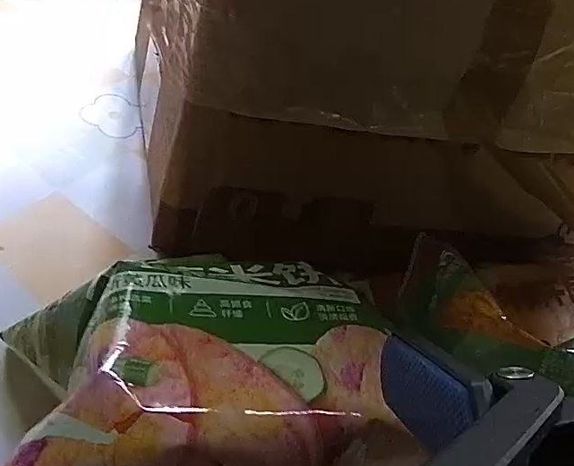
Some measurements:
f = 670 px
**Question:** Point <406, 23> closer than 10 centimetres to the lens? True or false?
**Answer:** False

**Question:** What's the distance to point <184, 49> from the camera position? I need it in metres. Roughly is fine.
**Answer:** 0.25

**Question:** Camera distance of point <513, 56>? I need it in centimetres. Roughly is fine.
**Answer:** 26

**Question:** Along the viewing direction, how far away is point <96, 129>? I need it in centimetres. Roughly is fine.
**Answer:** 37

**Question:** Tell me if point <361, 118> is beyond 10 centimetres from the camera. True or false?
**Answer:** True

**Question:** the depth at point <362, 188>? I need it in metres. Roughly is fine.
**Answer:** 0.30

